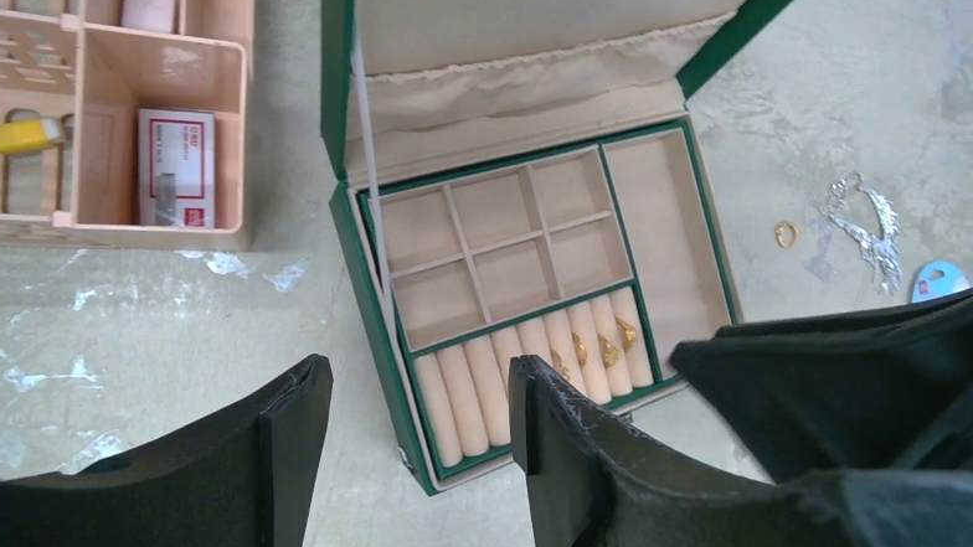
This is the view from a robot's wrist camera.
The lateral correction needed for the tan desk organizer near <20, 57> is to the left.
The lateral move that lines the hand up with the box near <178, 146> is 14.1 cm to the left.
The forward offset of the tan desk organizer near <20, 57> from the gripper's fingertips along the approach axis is 15.3 cm.
